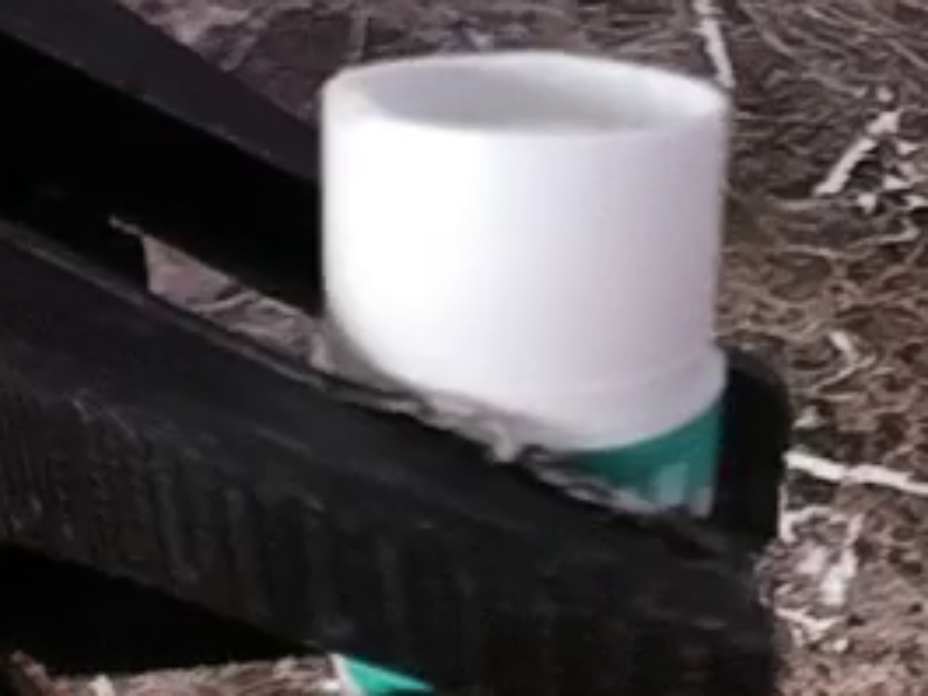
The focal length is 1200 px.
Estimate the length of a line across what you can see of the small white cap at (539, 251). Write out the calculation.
Actual size ≈ 2.1 cm
Edges: (323, 251), (719, 251)
Size in the image = 719 - 323 = 396 px
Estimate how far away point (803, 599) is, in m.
0.331
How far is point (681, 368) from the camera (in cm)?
6.2
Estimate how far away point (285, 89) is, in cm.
47.3
